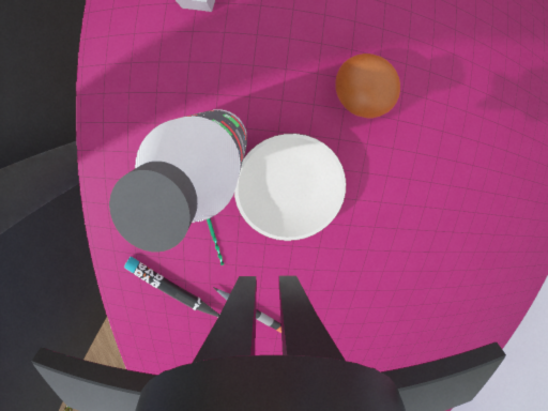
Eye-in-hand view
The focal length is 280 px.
> depth of the ball at (367, 86)
18.6 cm
> What's the distance between the ball at (367, 86) and the bottle at (166, 191)?
16.6 cm
> Tell me how far into the scene the marker at (168, 287) sits, measured from the camera.
28.8 cm
> From the camera's point of view, is the bottle at (166, 191) more than 5 cm away?
yes
> how far behind the surface at (163, 130), depth-wise, is the pen at (259, 315)?
19.4 cm
> Give me the depth of the bowl at (290, 186).
26.3 cm
